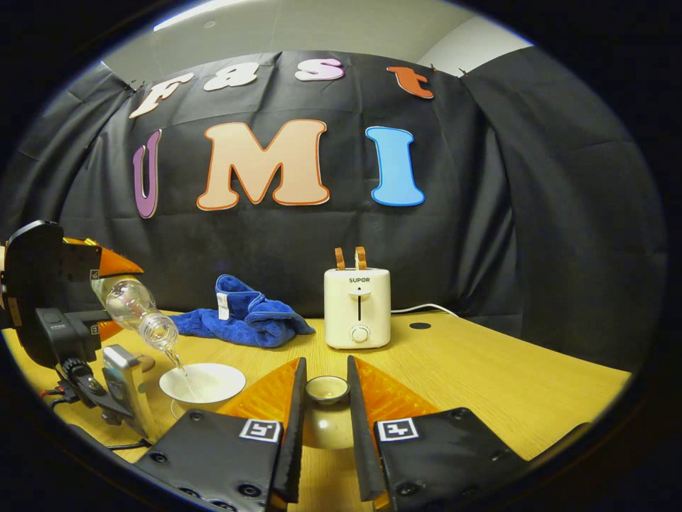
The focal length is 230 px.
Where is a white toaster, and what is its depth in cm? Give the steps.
Position in the image: (355, 289)
Opposite edges: (324, 308), (390, 308)
Size in the image = 390 - 324 = 66 px
True size ≈ 12.7 cm
Distance = focal length * true size / size in the image = 230 * 12.7 / 66 = 44.3 cm
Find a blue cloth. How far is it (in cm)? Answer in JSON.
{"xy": [263, 322], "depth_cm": 42.3}
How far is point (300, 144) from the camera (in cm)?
61.0
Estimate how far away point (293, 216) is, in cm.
63.0
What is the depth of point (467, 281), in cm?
63.9
